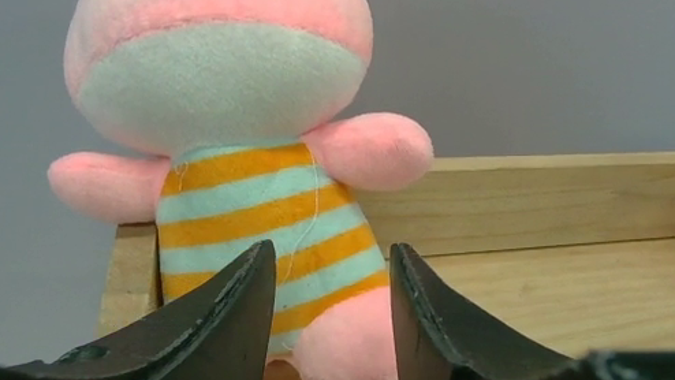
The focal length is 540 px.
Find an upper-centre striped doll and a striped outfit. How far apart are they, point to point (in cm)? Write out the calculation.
Upper-centre striped doll: pixel (220, 40), depth ≈ 16.1 cm
Striped outfit: pixel (228, 198), depth ≈ 17.9 cm
Difference across the image ≈ 4.8 cm
Depth difference = 17.9 - 16.1 = 1.8 cm
Straight-line distance = √(difference across the image² + depth difference²) = √(4.8² + 1.8²) = 5.1 cm
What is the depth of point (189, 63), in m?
0.16
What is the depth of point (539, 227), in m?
0.29
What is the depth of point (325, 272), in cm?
18.4
